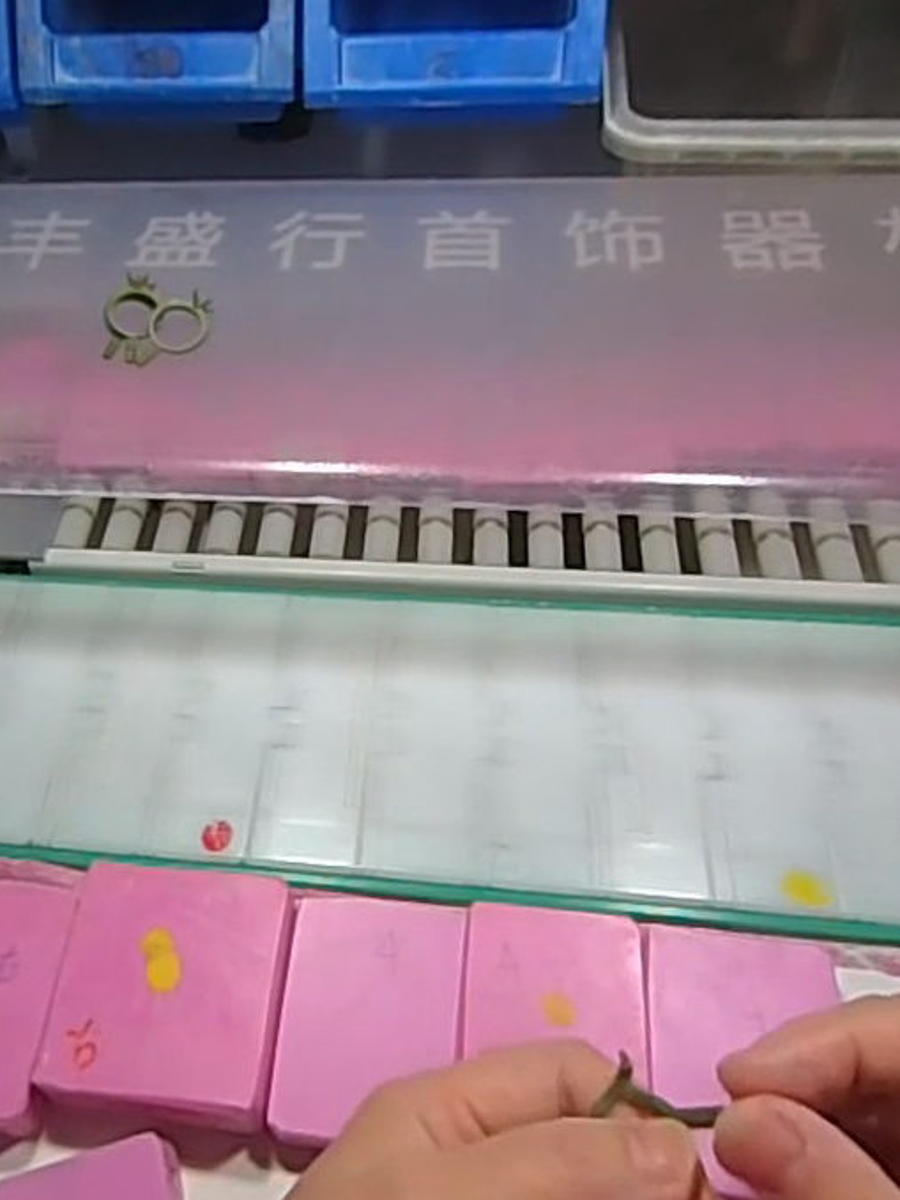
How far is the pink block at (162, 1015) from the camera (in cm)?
31.9
